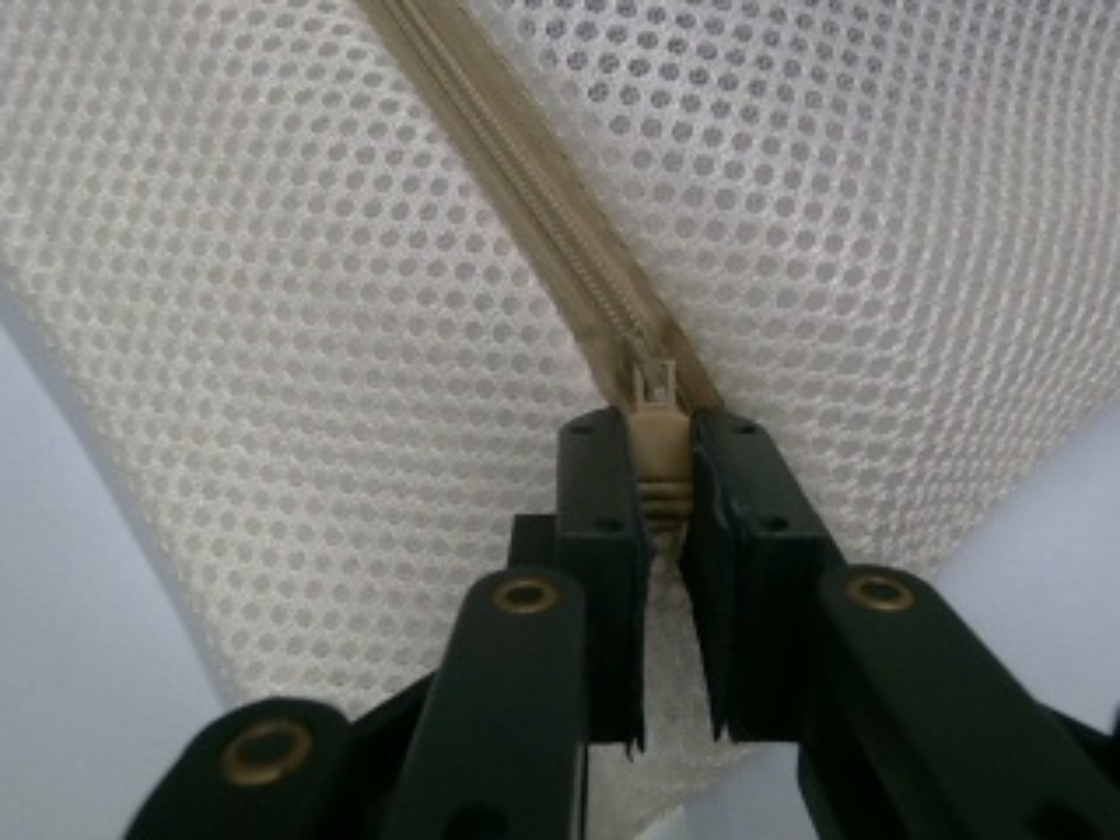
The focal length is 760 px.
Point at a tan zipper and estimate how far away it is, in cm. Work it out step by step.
Pixel: (649, 372)
Opposite edges: (508, 222), (577, 180)
Span in the image = sqrt((577 - 508)**2 + (222 - 180)**2) = 81 px
Actual span ~ 1.1 cm
Distance = focal length * actual span / span in the image = 760 * 1.1 / 81 = 10.3 cm
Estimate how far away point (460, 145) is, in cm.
11.3
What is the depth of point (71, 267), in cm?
14.1
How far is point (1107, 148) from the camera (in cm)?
13.5
